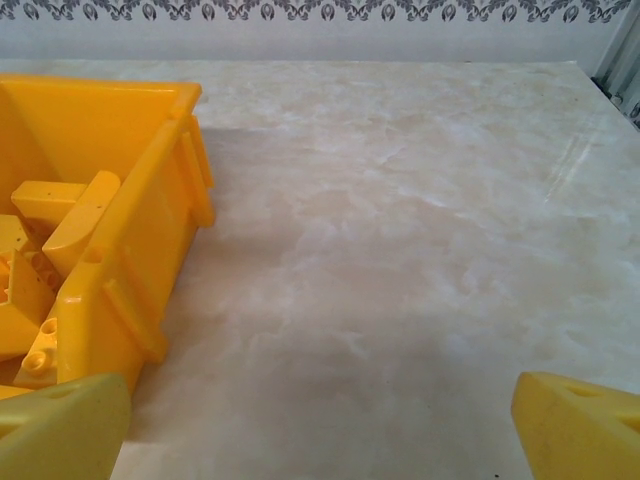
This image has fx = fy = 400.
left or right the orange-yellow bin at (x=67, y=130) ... Left
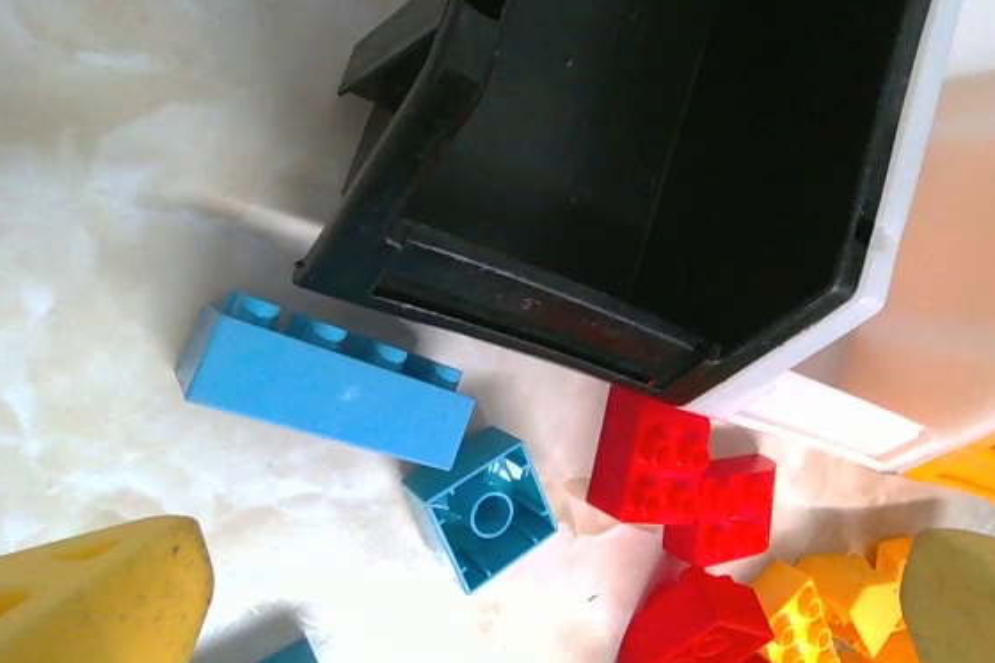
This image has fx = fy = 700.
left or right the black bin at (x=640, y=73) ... Right
